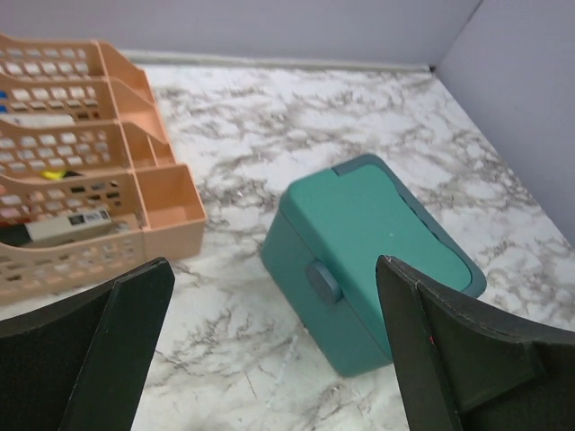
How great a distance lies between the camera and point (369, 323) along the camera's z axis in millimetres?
332

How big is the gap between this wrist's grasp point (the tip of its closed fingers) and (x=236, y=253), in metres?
0.341

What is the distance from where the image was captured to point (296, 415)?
395mm

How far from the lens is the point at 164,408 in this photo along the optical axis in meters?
0.363

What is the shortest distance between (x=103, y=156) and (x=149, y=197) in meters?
0.092

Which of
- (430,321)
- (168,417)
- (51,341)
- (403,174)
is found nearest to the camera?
(51,341)

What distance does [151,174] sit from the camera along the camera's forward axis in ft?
1.359

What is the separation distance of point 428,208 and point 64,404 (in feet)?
2.115

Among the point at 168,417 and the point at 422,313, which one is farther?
the point at 168,417

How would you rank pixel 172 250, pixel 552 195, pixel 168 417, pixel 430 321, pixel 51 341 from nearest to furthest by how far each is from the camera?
pixel 51 341
pixel 430 321
pixel 168 417
pixel 172 250
pixel 552 195

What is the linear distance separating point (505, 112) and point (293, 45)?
20.59 inches

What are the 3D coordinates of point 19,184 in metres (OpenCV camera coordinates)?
(-0.272, -0.036, 0.348)

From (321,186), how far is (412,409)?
289 mm

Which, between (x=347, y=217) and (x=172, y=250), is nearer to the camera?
(x=347, y=217)

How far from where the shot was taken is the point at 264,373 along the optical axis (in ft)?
1.342

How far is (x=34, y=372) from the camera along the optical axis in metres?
0.069

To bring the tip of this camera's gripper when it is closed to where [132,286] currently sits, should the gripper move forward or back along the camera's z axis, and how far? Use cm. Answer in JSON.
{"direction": "back", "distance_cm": 3.8}

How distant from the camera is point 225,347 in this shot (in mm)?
413

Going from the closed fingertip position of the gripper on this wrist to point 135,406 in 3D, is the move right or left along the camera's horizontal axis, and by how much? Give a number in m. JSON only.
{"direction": "left", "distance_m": 0.044}

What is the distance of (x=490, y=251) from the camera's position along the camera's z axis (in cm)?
63.1

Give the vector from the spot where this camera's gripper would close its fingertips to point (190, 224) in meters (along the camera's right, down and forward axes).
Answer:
(-0.104, -0.013, 0.242)

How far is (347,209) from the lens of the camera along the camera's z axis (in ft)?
1.231

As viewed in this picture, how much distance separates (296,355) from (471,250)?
14.93 inches

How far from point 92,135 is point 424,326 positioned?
0.463 metres

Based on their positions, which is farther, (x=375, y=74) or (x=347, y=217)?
(x=375, y=74)

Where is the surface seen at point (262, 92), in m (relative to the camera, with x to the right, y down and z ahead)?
(-0.055, -0.248, 0.685)

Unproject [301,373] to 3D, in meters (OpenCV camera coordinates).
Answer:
(0.013, 0.184, 0.422)
